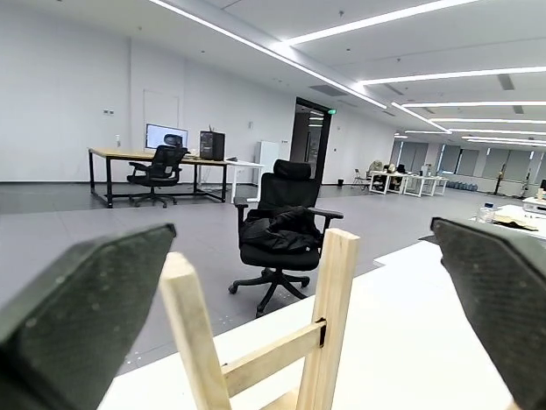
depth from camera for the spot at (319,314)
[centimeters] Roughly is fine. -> Around 24 cm.
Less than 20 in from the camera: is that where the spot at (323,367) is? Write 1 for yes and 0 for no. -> 1
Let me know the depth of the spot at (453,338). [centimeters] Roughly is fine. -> I'd estimate 47 cm.
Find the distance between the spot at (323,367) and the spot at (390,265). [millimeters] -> Looks like 617 mm.
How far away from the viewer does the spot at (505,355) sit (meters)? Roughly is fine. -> It's roughly 0.06 m from the lens.
